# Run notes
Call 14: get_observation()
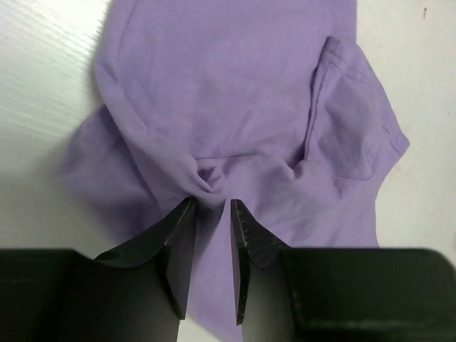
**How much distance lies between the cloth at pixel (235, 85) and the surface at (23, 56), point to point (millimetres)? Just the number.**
108

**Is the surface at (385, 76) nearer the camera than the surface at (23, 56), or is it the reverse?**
surface at (23, 56)

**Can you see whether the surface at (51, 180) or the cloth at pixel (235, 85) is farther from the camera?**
cloth at pixel (235, 85)

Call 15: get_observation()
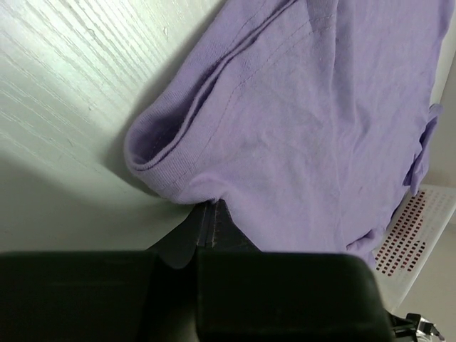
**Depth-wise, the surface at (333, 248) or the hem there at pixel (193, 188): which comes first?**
hem there at pixel (193, 188)

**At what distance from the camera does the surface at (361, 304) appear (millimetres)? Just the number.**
30

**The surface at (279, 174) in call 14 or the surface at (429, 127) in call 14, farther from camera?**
surface at (429, 127) in call 14

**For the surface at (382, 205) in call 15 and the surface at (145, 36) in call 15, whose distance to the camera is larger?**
surface at (382, 205) in call 15

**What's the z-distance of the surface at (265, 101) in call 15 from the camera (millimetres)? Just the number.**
149

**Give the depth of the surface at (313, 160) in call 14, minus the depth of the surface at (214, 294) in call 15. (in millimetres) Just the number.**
161

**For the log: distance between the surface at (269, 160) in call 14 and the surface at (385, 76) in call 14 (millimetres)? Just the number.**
179

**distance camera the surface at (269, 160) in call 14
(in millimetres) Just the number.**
178

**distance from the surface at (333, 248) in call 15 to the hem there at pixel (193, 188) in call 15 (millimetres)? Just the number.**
307

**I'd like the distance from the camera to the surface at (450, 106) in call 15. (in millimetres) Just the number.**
534

